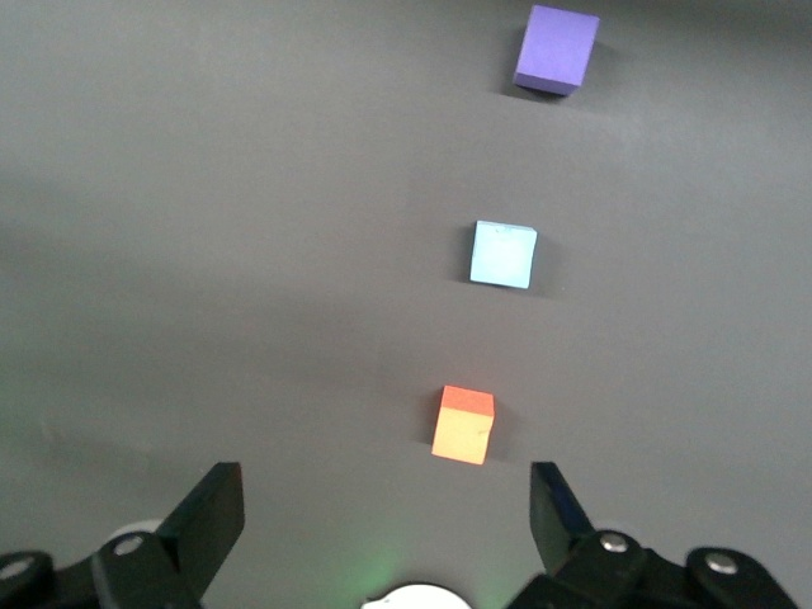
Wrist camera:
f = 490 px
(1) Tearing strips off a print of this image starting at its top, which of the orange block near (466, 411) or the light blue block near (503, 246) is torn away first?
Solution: The light blue block.
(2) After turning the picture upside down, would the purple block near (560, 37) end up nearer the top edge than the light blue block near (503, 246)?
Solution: No.
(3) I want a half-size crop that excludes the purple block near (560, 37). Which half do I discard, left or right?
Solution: Right.
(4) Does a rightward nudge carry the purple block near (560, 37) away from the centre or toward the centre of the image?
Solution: Away from the centre.
